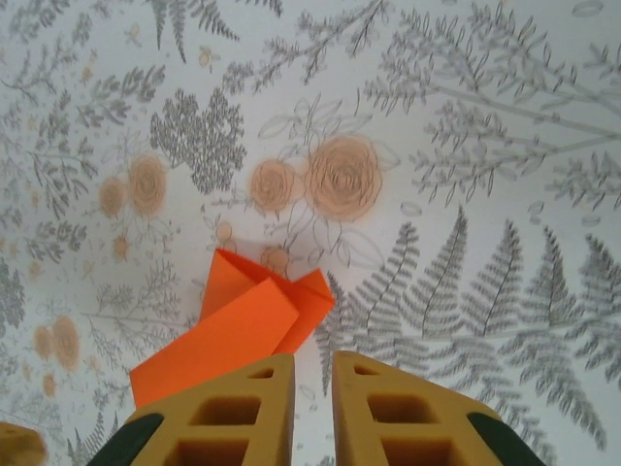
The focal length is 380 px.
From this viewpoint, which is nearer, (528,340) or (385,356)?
(528,340)

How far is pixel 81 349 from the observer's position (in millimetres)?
311

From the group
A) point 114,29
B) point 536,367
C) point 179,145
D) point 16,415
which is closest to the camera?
point 536,367

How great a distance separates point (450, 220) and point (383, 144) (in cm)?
4.4

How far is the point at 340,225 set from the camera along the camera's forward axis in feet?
0.593

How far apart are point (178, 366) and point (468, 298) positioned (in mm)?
138

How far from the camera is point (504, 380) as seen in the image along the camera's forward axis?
0.146 metres

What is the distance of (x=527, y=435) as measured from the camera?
0.468 ft

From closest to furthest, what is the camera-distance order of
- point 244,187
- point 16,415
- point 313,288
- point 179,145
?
point 313,288 < point 244,187 < point 179,145 < point 16,415

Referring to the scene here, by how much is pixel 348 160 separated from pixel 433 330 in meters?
0.083

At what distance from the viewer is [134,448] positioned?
56mm

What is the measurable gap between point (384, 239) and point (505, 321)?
0.057m

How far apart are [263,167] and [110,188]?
0.144 metres

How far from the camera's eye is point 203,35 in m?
0.222

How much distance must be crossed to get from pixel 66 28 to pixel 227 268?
25.6cm

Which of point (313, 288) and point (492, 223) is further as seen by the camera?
point (313, 288)

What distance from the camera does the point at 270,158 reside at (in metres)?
0.201

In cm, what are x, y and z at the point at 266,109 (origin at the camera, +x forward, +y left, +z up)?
(20.1, 2.4, 6.5)

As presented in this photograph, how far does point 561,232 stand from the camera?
0.134 metres

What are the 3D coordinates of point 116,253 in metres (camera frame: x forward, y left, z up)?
(0.278, 0.142, -0.016)

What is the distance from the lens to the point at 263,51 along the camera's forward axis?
200 mm

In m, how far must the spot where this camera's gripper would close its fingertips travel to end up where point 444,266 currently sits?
0.085

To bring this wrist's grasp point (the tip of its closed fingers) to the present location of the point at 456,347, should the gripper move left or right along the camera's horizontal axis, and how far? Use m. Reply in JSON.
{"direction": "right", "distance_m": 0.059}

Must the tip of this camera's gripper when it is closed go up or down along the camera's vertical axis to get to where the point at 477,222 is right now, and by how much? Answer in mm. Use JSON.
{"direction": "up", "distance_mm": 38}

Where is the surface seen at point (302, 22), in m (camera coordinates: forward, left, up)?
(0.187, 0.005, 0.103)

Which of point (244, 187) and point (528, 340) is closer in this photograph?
point (528, 340)

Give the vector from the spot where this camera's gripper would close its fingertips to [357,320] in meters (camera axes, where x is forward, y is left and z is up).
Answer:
(0.084, -0.021, -0.007)
